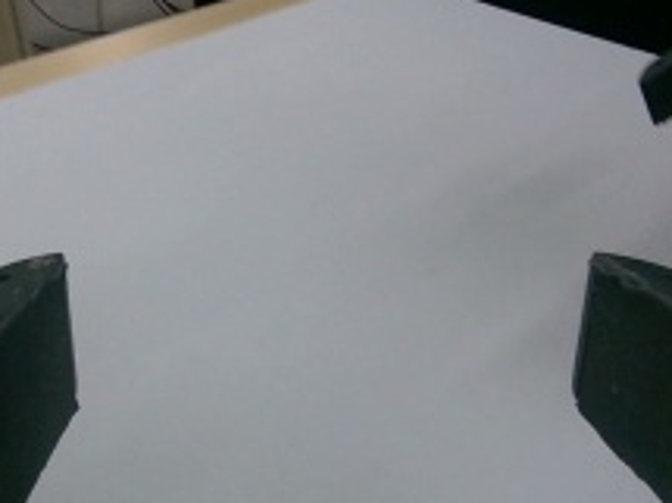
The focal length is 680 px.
Where along the depth axis is the spot at pixel (54, 73), counting from the camera?
[A] 51.4 centimeters
[B] 36.2 centimeters
-> A
Where along the depth axis is the spot at pixel (132, 279), counting from the camera?
[A] 63.2 centimeters
[B] 30.8 centimeters
[C] 15.0 centimeters
[D] 7.3 centimeters
-> B
Which is the more distant of the spot at pixel (392, 14) and the spot at pixel (29, 473)?
[A] the spot at pixel (392, 14)
[B] the spot at pixel (29, 473)
-> A
Can you estimate how far the spot at pixel (54, 73) is from the spot at pixel (198, 285)?
[A] 30.2 centimeters
[B] 59.4 centimeters
[C] 229.4 centimeters
[D] 116.8 centimeters
-> A
Does the spot at pixel (289, 79) lie farther from the camera than the spot at pixel (354, 142)?
[A] No
[B] Yes
-> B
What depth would a depth sensor at the camera report for the spot at pixel (198, 285)?
[A] 12.2 centimeters
[B] 19.4 centimeters
[C] 7.6 centimeters
[D] 30.9 centimeters
-> D
